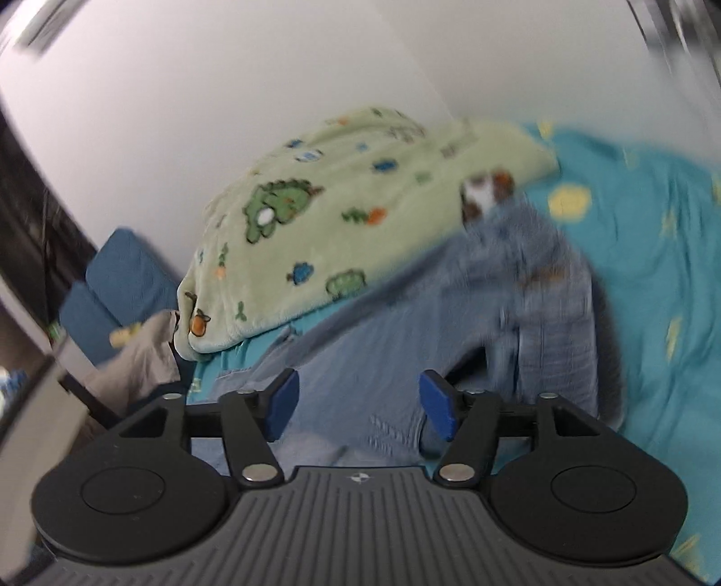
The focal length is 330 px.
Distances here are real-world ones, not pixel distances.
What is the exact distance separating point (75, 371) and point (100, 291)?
2.143ft

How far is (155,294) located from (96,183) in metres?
0.560

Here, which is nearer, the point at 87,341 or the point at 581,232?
the point at 581,232

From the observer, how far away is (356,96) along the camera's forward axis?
3.477 feet

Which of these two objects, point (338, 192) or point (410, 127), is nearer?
point (338, 192)

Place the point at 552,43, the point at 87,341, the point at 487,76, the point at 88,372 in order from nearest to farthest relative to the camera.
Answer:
the point at 552,43 → the point at 487,76 → the point at 87,341 → the point at 88,372

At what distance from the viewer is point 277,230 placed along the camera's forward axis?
67.3 centimetres

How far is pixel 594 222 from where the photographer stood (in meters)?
0.328

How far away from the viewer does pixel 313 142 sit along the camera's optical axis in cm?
94.5

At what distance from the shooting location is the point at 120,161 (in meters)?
1.013

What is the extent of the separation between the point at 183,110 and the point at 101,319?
92.5 centimetres

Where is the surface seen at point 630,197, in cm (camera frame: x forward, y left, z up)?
(30.2, -33.1, 12.0)

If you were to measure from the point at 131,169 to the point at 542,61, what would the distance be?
1386mm

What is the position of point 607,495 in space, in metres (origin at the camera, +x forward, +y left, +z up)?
(0.040, -0.045, -0.036)

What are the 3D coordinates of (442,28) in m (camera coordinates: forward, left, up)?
(0.701, -0.227, 0.740)

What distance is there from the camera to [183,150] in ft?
3.446

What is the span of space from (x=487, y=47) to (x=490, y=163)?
42.0 centimetres

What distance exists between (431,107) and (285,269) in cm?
90.0

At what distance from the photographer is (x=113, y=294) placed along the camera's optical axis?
1138mm

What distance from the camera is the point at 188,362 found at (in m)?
0.959

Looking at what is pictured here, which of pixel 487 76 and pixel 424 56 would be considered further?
pixel 424 56

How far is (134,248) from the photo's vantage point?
43.68 inches

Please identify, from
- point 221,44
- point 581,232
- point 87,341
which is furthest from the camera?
point 87,341
